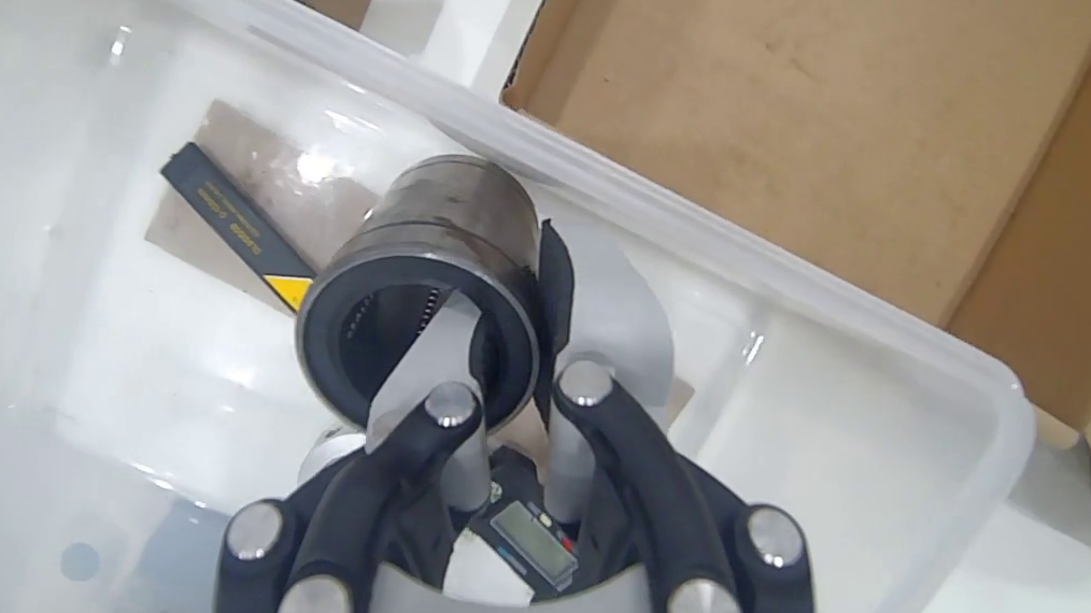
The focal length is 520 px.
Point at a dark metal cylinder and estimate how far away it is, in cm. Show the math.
Position in the image: (456, 223)
Edges: (310, 290), (537, 291)
Span in the image = √((537 − 310)² + (291 − 290)²) = 227 px
True span ≈ 4.5 cm
Depth = focal length × true span / span in the image = 520 × 4.5 / 227 = 10.3 cm
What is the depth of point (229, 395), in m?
0.199
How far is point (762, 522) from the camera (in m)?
0.070
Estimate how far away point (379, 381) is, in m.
0.114
